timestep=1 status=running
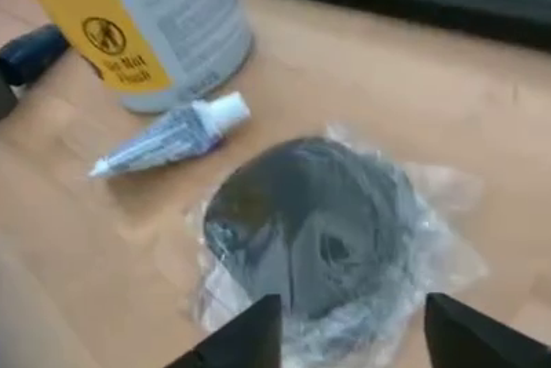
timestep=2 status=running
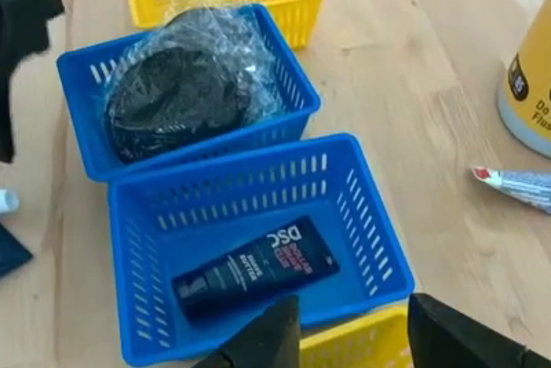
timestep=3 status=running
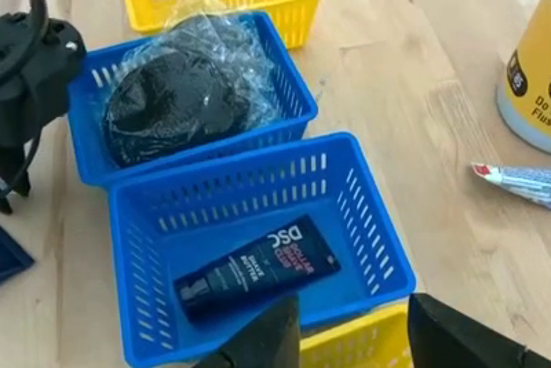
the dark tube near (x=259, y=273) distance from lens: 0.27 m.
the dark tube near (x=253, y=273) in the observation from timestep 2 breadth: 0.04 m.
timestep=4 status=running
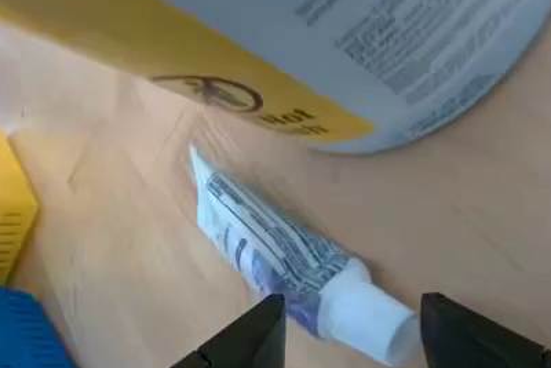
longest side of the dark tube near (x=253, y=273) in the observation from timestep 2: 0.10 m.
